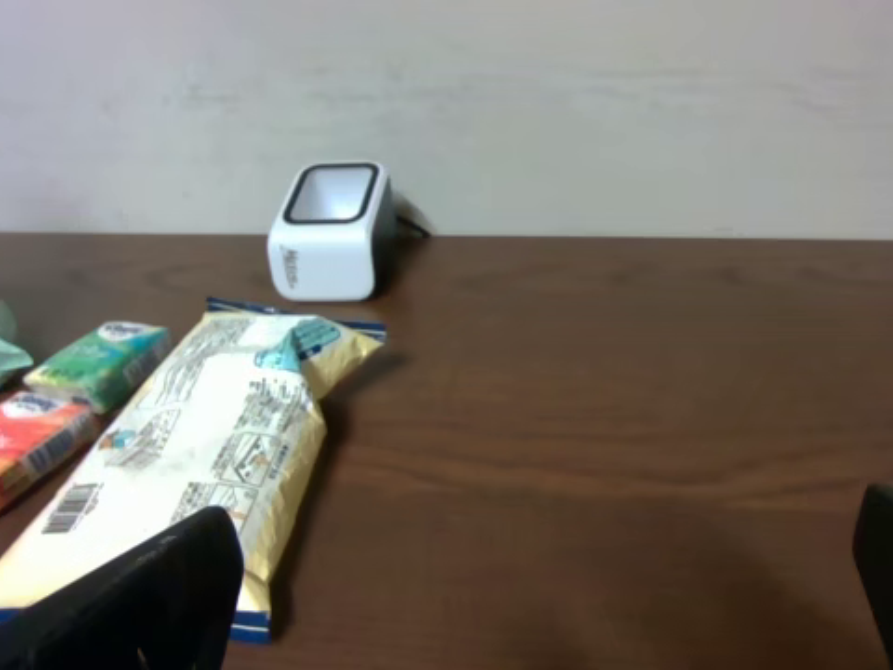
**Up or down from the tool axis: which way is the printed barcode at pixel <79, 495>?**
down

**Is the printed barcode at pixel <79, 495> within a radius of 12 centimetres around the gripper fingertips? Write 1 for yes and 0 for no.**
0

